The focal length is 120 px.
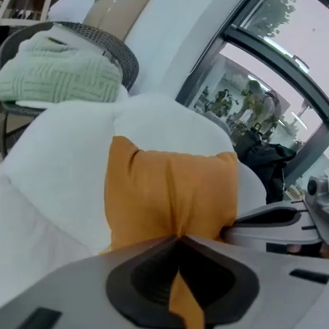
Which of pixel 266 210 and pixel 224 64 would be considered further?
pixel 224 64

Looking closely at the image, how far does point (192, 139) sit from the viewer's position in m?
0.392

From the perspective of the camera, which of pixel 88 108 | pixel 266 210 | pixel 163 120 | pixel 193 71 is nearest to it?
pixel 266 210

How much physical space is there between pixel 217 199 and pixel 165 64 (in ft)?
2.099

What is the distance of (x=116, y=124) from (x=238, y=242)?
0.329 m

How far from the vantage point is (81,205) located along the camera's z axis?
0.778 ft

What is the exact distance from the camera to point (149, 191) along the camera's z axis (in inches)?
4.66

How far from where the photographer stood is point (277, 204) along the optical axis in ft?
0.378

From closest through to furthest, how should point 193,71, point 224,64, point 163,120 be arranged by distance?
point 163,120, point 193,71, point 224,64

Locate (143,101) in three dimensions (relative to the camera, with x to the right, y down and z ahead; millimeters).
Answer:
(-60, -173, 326)

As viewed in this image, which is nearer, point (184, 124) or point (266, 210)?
point (266, 210)

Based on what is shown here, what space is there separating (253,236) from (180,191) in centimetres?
8.4

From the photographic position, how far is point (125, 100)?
0.320 meters

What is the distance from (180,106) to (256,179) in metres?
0.391

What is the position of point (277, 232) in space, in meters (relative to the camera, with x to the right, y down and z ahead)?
(0.102, 0.061, 0.076)

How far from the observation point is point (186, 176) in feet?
0.398

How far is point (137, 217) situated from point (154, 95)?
346 mm

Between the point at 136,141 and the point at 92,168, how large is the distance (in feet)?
0.410

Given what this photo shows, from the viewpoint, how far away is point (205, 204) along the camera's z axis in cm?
11.6

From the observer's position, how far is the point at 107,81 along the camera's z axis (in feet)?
0.975

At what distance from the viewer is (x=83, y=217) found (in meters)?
0.237

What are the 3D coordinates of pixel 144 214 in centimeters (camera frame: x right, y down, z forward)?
(-2.0, 4.9, 11.5)

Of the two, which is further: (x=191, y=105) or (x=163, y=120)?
(x=191, y=105)
